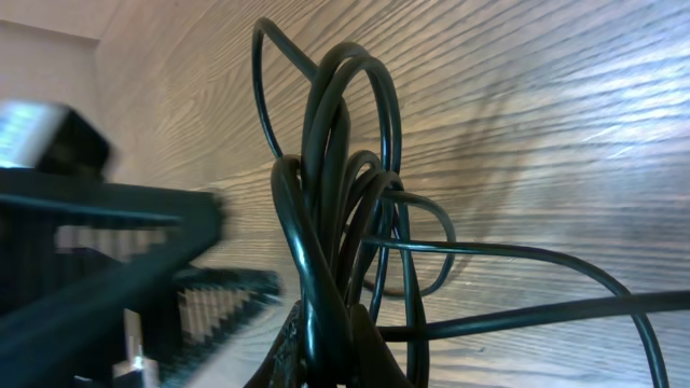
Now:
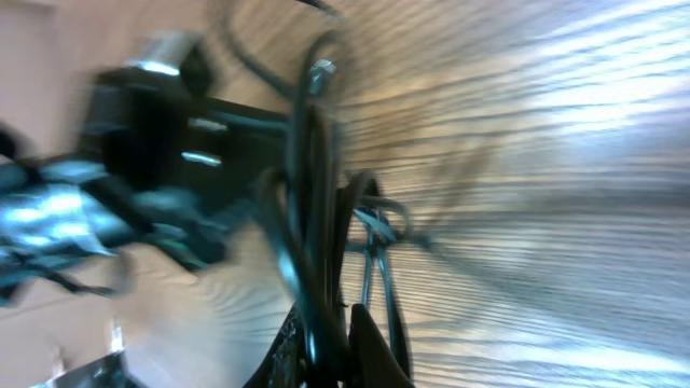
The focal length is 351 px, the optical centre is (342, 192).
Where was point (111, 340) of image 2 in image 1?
[134, 355]
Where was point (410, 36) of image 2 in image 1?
[437, 75]
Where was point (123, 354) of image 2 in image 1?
[142, 372]
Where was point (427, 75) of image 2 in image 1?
[453, 112]
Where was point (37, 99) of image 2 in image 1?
hidden
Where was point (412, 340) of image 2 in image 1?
[437, 367]
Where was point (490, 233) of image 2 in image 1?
[515, 263]
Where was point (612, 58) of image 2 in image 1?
[633, 102]
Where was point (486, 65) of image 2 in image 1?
[511, 104]
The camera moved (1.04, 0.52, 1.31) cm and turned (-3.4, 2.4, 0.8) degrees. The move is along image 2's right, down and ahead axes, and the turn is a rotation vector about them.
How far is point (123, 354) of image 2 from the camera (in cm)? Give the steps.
Same point in image 1: (142, 372)
Lens distortion: small
With the camera's turn undone = (142, 372) rotated by (3.4, -2.4, -0.8) degrees = (131, 353)
Disparity in x = 131 - 123 = 8 px, too small to triangulate
Depth by eye ≈ 80.2 cm
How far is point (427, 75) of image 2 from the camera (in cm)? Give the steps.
Same point in image 1: (453, 112)
Lens distortion: small
With the camera's turn undone = (453, 112) rotated by (3.4, -2.4, -0.8) degrees = (437, 89)
Disparity in y = 89 - 75 = 14 px
Pixels from centre = 89 - 192 = -103 px
Depth = (focal length × move down - pixels from centre × move ahead) / disparity = (351 × 0.52 - (-103) × 1.31) / 14 = (182.52 - (-134.93)) / 14 = 317.45 / 14 = 22.7 cm
